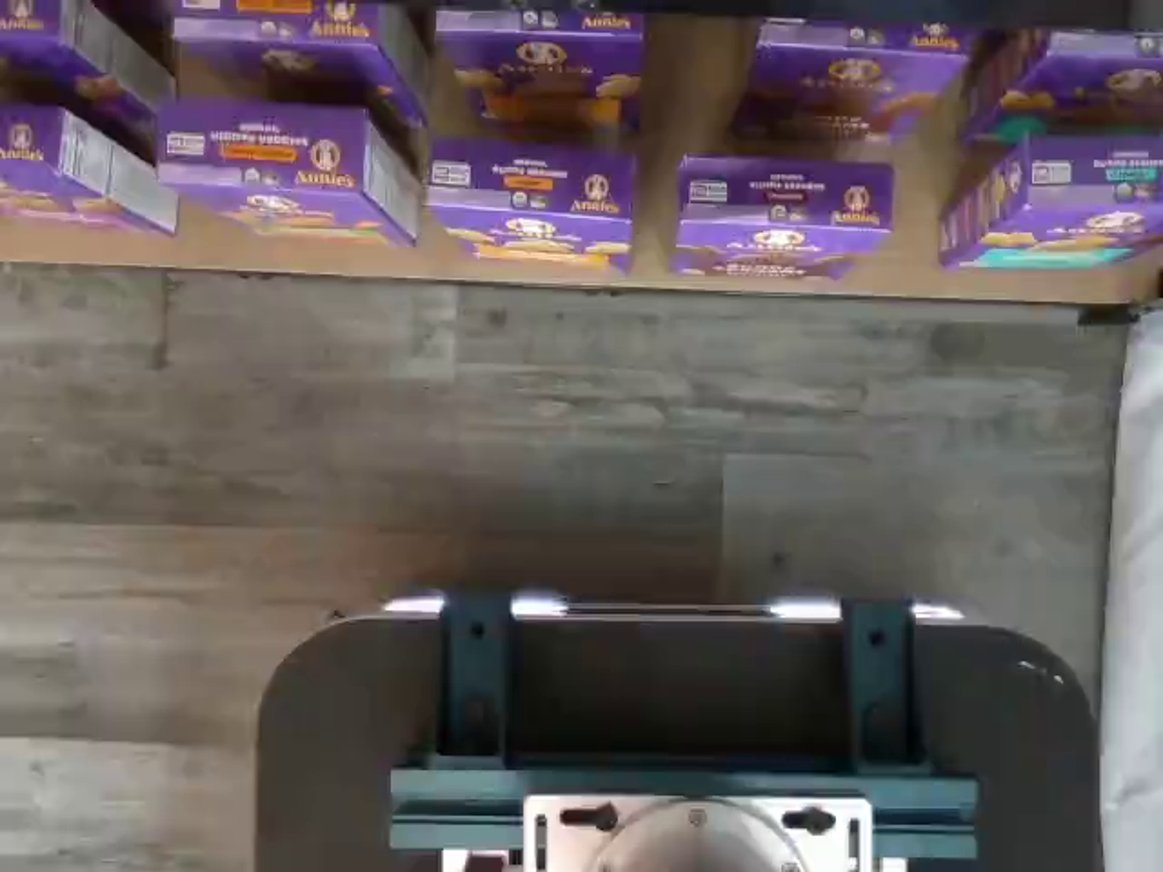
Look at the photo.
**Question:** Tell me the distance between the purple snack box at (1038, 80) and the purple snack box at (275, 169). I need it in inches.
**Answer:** ~20.9 inches

